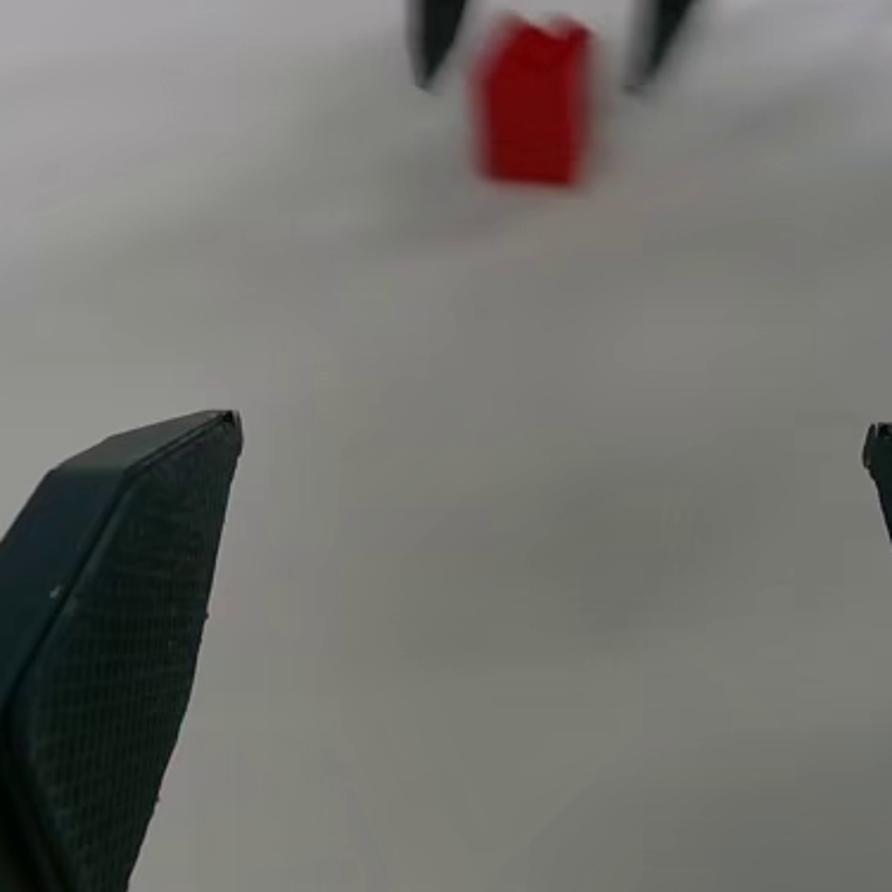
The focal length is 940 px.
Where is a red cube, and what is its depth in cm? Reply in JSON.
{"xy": [534, 98], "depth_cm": 27.4}
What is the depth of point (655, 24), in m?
0.296
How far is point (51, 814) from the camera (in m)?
0.060
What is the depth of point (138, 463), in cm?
7.7
